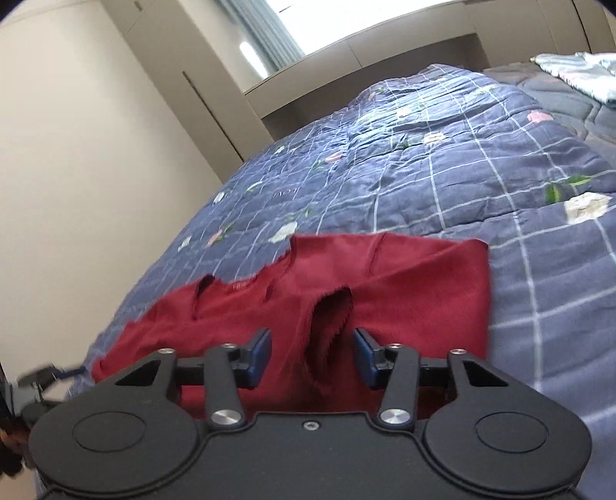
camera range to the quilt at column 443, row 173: 1 foot
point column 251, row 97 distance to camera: 5 feet
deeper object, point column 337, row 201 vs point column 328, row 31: point column 328, row 31
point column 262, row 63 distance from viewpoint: 6 feet
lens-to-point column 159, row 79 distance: 5 feet
